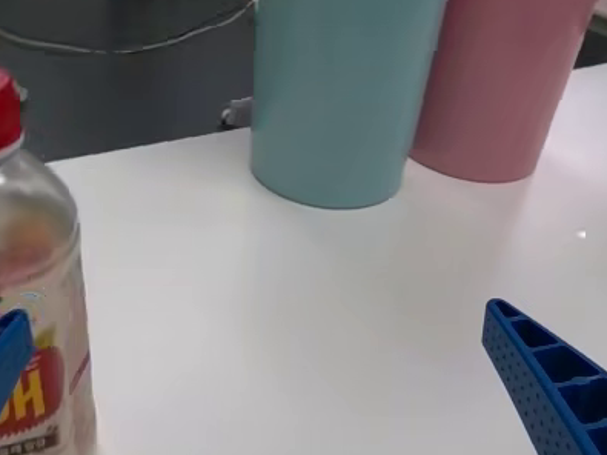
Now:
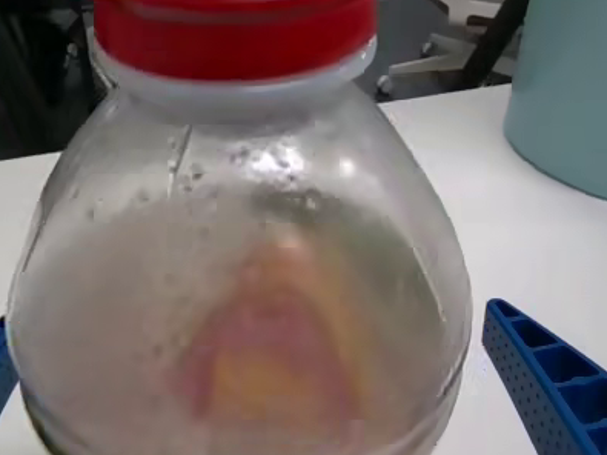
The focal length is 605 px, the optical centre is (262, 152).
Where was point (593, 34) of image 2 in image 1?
[278, 99]
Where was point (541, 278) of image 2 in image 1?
[243, 256]
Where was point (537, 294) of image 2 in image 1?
[237, 265]
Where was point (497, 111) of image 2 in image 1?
[247, 147]
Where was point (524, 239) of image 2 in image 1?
[240, 233]
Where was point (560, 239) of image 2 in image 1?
[262, 231]
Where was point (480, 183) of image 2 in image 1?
[221, 198]
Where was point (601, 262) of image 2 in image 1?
[284, 244]
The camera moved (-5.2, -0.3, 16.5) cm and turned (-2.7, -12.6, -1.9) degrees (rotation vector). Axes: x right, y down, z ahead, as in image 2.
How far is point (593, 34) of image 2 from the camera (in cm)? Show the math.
Same point in image 1: (278, 99)
Lens distortion: small
Corrected for the turn = (278, 99) rotated by (2.7, 12.6, 1.9) degrees = (417, 71)
Parallax in x = 417 − 593 = -176 px
Pixels from centre = 417 − 262 = 155 px
Depth = (focal length × move right − pixels from centre × move ahead) ÷ parallax = (605 × (-5.2) − 155 × 16.5) ÷ (-176) = (-3146 − 2557.5) ÷ (-176) = -5703.5 ÷ (-176) = 32.4 cm
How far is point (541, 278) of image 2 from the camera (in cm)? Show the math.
Same point in image 1: (243, 256)
Lens distortion: small
Corrected for the turn = (243, 256) rotated by (2.7, 12.6, 1.9) degrees = (374, 230)
Parallax in x = 374 − 541 = -167 px
Pixels from centre = 374 − 262 = 112 px
Depth = (focal length × move right − pixels from centre × move ahead) ÷ parallax = (605 × (-5.2) − 112 × 16.5) ÷ (-167) = (-3146 − 1848) ÷ (-167) = -4994 ÷ (-167) = 29.9 cm
